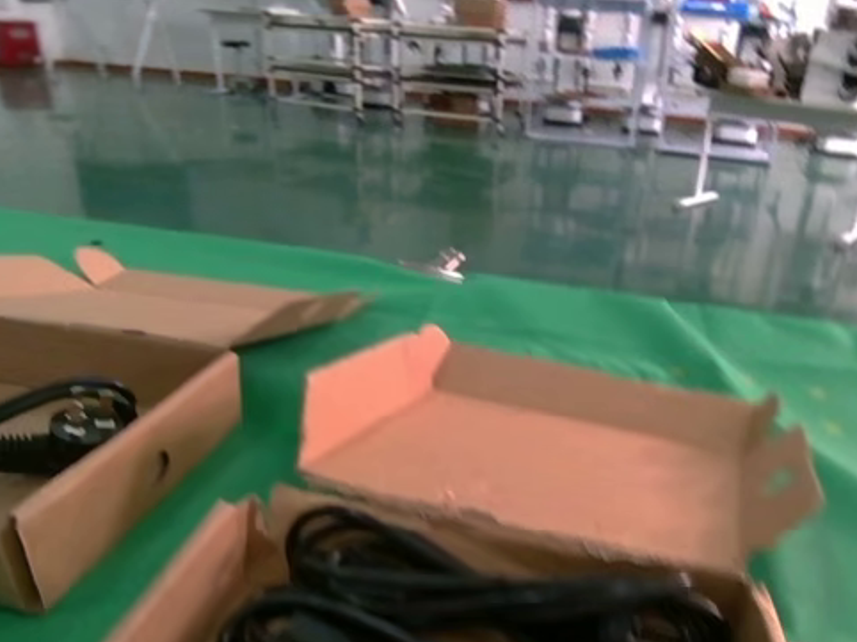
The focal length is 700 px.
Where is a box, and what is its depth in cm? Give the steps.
Position in the image: (479, 13)
Endpoints: (455, 10), (508, 15)
Apparent span = √((508 − 455)² + (15 − 10)²) = 53 px
Actual span ≈ 43.4 cm
Distance from the camera = focal length × actual span / apparent span = 700 × 43.4 / 53 = 573.2 cm
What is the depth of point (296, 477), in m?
0.42
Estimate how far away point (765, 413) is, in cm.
47.3
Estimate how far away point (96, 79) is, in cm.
601.2
